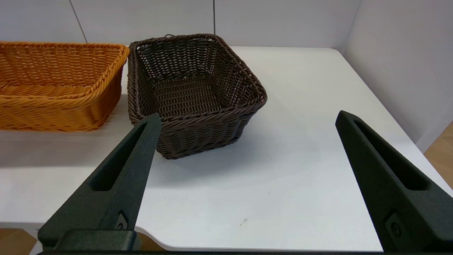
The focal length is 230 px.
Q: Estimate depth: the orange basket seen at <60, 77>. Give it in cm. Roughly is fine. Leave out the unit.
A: 51
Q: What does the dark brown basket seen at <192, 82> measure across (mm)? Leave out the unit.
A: 205
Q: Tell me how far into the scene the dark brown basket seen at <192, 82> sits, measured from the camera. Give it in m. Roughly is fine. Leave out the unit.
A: 0.54
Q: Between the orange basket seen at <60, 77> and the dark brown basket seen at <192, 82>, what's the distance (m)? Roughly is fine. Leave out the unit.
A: 0.29
